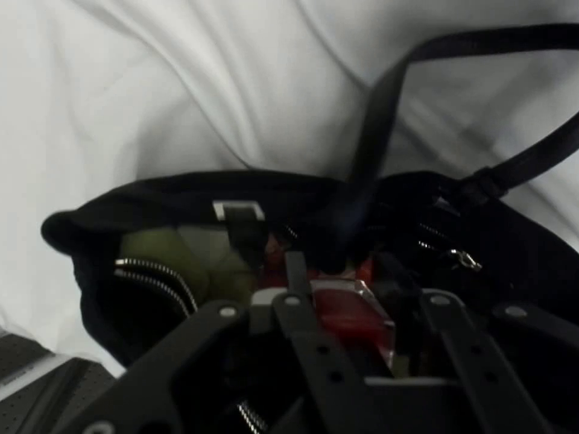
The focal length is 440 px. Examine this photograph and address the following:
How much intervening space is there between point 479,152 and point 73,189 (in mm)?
306

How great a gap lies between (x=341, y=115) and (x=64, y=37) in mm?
200

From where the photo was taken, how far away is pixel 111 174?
1.117 feet

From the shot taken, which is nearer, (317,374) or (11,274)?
(317,374)

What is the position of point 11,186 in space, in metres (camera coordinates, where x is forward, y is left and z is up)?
(0.354, 0.231, 0.025)

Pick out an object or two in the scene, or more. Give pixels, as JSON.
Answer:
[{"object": "red nail polish bottle", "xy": [351, 317]}]

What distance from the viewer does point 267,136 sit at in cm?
31.5

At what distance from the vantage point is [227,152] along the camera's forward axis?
324 mm

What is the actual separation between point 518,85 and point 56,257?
378mm

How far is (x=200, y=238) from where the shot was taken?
1.011 feet

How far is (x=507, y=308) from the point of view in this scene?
0.413 feet

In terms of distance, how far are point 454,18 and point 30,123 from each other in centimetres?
30.7

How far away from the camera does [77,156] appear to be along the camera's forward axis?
33.7cm

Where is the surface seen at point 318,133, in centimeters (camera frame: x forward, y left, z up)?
(31.0, -2.0, 5.8)

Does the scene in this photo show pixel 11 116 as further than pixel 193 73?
Yes

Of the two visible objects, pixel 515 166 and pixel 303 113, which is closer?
pixel 515 166

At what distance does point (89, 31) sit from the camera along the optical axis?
0.30 m

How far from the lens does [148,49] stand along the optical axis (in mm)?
299
